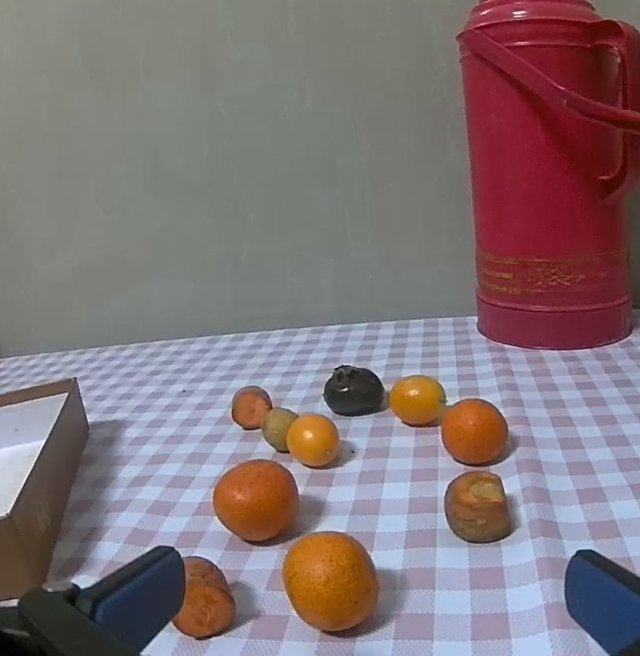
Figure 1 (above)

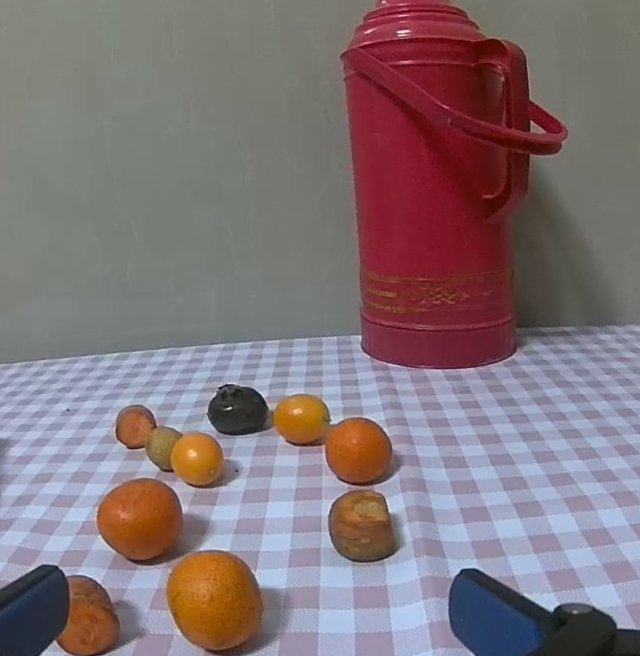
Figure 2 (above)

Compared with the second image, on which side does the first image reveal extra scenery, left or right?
left
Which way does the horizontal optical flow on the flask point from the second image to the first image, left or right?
right
